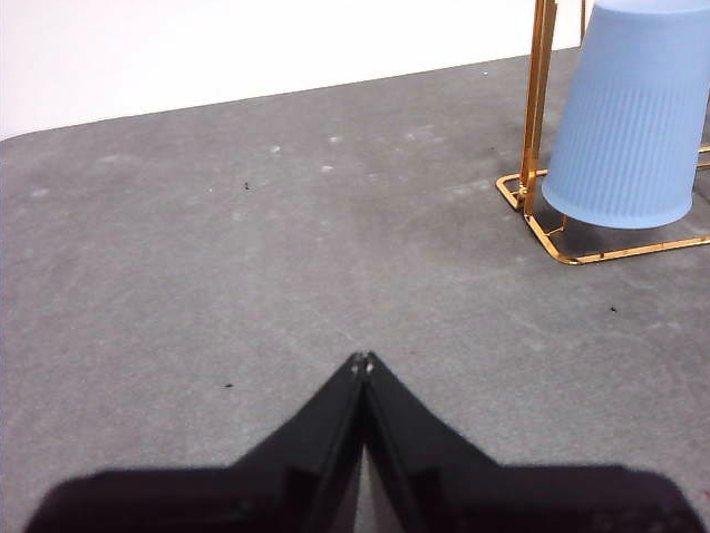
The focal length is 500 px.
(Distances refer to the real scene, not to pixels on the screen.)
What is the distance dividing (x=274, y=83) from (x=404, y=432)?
68.0cm

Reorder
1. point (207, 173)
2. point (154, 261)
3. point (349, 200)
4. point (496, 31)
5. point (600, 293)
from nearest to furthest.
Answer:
point (600, 293)
point (154, 261)
point (349, 200)
point (207, 173)
point (496, 31)

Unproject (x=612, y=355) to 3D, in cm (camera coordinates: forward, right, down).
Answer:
(26.1, 13.3, 4.6)

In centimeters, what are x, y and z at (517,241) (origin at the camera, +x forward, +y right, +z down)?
(35.2, 11.3, -1.8)

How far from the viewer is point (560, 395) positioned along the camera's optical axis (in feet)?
0.81

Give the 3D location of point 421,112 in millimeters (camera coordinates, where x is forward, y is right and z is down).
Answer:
(577, 76, -176)

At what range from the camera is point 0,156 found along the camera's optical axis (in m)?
0.62

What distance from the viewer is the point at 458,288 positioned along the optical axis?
31.9 centimetres

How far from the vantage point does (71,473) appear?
243 millimetres

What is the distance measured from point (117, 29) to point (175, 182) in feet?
0.91

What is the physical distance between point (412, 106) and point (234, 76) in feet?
0.84

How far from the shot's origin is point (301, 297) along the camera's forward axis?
33.0cm

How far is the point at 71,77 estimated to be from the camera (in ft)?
2.16

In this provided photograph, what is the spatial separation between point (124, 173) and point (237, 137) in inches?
4.97

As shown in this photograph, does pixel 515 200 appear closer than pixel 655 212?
No

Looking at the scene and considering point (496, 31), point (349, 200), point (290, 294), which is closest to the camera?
point (290, 294)

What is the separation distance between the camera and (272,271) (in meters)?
0.36

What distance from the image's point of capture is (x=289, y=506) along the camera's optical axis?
54mm

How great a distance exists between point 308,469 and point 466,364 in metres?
0.21

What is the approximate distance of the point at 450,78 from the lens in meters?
0.66

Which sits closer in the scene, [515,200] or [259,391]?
[259,391]

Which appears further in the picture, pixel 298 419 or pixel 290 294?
pixel 290 294

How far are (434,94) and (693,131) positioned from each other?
402 mm
